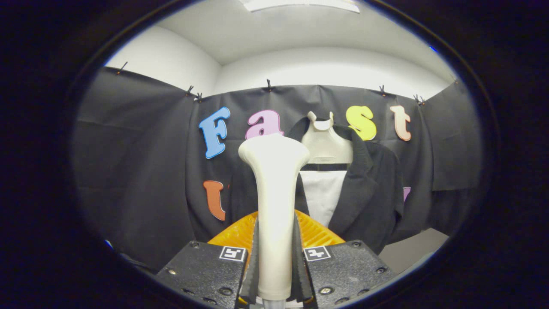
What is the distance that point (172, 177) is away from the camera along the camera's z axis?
0.583m

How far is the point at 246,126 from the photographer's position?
2.390ft

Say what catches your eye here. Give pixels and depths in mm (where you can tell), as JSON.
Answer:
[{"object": "white panel", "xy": [322, 193], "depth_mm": 225}, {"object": "dark jacket", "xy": [368, 193], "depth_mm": 201}, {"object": "pale hanger", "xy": [324, 143]}, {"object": "cream-white garment steamer", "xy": [274, 180], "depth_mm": 120}]

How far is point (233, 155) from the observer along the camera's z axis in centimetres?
69.2

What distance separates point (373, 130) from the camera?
0.634m

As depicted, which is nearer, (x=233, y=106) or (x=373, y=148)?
(x=373, y=148)

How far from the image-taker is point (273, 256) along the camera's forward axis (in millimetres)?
81

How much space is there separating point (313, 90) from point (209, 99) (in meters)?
0.690

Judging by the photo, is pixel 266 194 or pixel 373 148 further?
pixel 373 148

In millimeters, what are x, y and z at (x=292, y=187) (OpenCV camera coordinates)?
(13, 33, 123)

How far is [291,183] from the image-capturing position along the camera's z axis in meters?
0.123

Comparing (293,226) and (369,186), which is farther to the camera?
(369,186)

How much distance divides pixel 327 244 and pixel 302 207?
14.9cm

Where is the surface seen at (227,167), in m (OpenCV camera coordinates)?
(-0.270, 0.067, 0.693)

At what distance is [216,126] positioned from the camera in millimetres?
741

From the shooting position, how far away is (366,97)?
65.5cm

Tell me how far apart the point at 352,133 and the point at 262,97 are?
0.676 m

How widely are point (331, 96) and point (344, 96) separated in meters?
0.084
